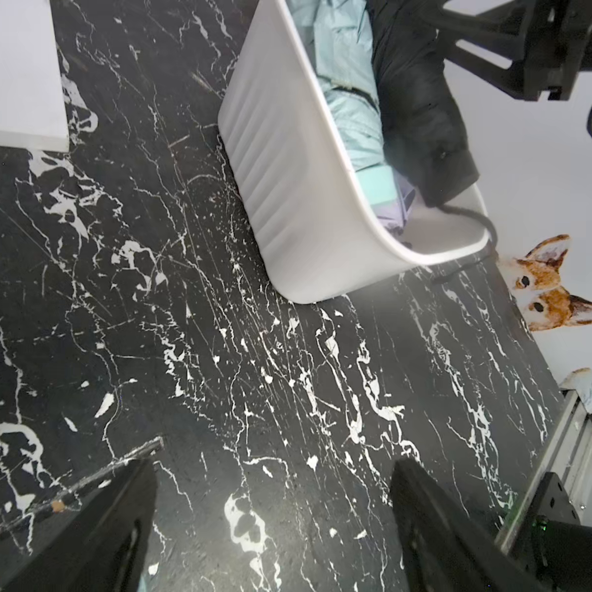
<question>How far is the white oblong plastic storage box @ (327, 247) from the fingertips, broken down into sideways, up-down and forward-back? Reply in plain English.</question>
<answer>3.6 centimeters to the right, 0.7 centimeters up and 15.8 centimeters forward, gripper frame.</answer>
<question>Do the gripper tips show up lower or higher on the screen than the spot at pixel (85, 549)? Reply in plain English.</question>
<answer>In the 2D image, the gripper tips appear higher than the spot at pixel (85, 549).</answer>
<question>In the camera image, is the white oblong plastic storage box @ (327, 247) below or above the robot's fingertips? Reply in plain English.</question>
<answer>In the camera image, the white oblong plastic storage box @ (327, 247) is above the robot's fingertips.</answer>
